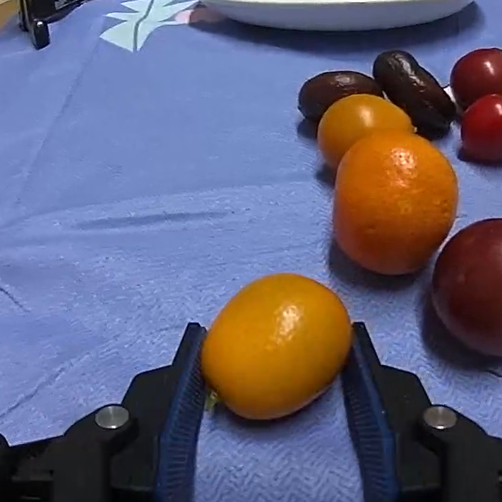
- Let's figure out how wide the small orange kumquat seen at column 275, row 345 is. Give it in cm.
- Approx. 4.0 cm
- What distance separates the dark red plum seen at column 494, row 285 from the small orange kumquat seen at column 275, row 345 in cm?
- Approx. 5.9 cm
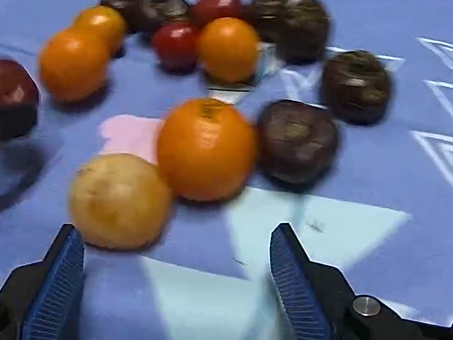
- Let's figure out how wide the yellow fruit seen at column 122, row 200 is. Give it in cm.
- Approx. 4.3 cm
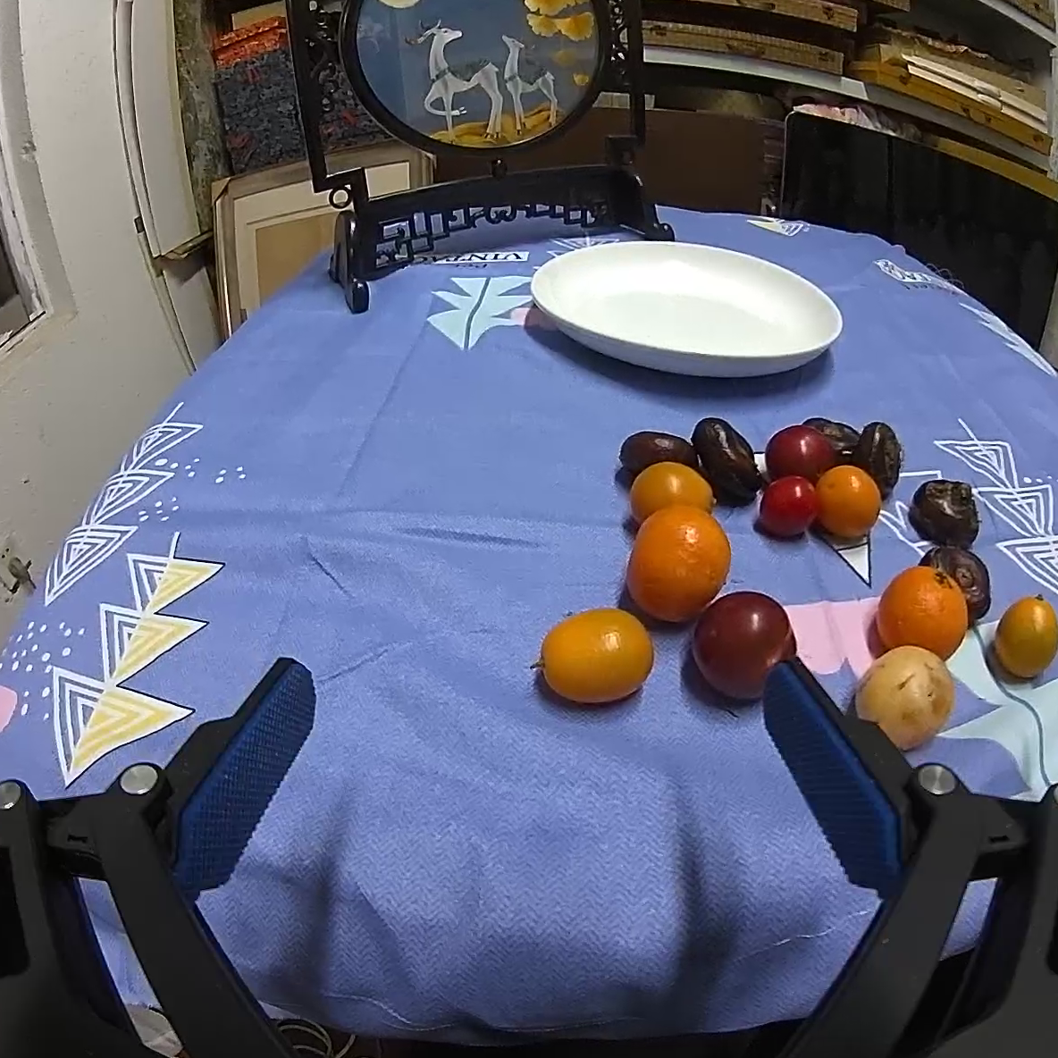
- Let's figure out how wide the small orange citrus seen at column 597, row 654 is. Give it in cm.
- Approx. 4.3 cm
